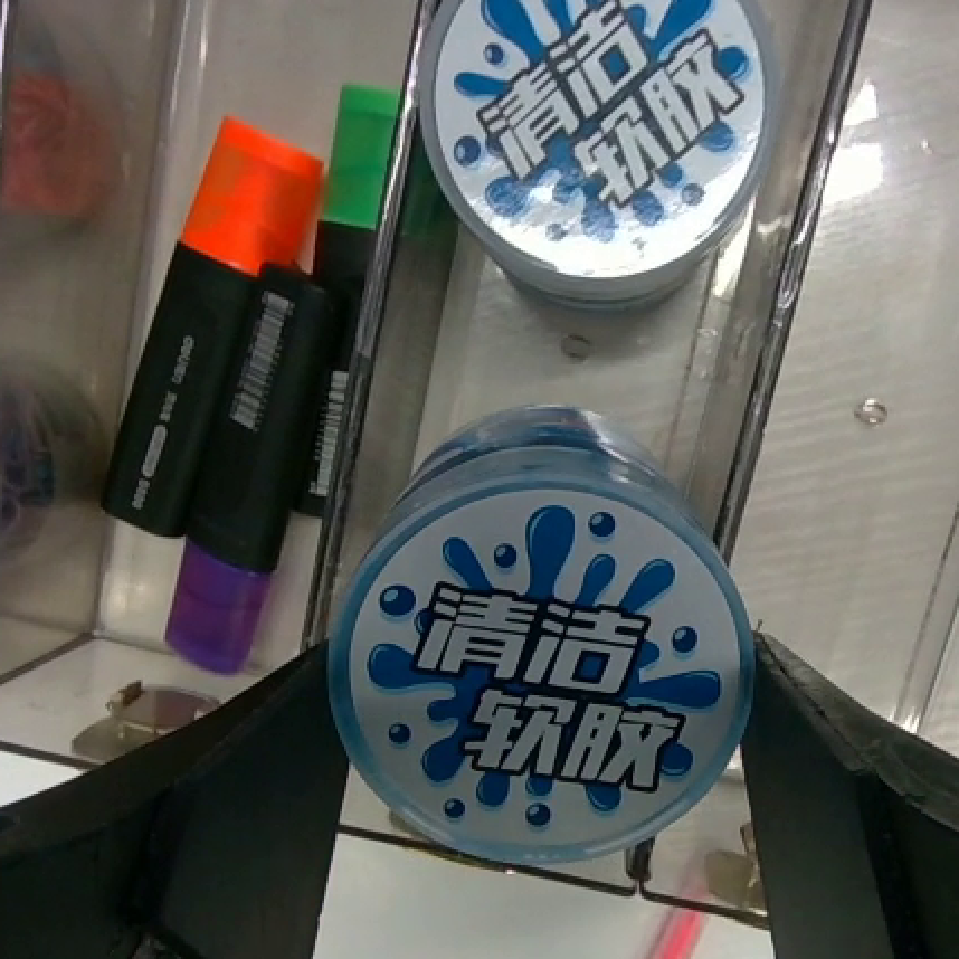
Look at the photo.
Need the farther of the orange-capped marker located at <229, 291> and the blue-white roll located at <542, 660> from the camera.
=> the orange-capped marker
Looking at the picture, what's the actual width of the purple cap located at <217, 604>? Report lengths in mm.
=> 22 millimetres
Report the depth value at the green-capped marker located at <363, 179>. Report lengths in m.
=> 0.206 metres
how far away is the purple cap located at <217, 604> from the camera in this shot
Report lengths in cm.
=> 22.3 centimetres
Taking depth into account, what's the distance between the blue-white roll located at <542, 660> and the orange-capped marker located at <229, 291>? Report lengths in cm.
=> 13.8 centimetres
